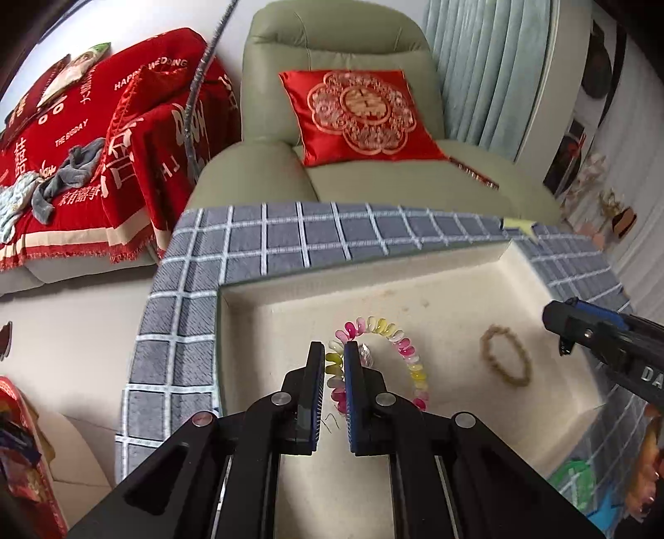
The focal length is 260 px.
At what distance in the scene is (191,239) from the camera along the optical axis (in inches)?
9.41

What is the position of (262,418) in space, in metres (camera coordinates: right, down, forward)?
(-0.021, 0.039, 0.064)

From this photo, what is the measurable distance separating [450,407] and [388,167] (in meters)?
0.57

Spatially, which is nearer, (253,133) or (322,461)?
(322,461)

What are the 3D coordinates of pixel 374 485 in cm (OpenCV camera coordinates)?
(2.4, 12.4, 12.0)

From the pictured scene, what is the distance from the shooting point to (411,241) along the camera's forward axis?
0.27 m

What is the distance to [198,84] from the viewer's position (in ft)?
1.13

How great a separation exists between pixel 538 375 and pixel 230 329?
26.3 centimetres

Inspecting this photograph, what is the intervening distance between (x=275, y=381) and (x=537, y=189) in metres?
0.84

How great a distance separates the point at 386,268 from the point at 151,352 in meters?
0.20

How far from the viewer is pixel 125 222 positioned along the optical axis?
0.49 meters

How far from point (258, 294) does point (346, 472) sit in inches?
5.41

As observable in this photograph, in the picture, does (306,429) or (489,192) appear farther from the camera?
(489,192)

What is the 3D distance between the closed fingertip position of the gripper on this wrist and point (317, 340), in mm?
53

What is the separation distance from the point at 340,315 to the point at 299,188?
337 mm

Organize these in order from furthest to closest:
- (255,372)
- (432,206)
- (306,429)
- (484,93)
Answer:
1. (484,93)
2. (432,206)
3. (255,372)
4. (306,429)

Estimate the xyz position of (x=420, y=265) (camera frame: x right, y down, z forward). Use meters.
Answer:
(0.074, -0.016, 0.215)

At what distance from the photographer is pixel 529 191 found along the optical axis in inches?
21.48

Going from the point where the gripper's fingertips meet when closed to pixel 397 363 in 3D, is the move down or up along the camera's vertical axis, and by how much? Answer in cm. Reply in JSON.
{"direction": "down", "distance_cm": 2.2}

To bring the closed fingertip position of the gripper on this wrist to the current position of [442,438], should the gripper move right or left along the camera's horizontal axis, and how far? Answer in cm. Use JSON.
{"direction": "right", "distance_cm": 3.1}

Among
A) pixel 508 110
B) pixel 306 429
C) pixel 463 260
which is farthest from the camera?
pixel 508 110

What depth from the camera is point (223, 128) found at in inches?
34.73

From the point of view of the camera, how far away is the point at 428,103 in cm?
75.5

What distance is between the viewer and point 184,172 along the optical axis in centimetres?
51.2

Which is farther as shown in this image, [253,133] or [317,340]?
[253,133]

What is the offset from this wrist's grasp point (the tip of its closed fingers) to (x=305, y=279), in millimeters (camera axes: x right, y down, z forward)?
(-21, -38, 57)

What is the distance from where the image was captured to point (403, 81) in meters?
0.65
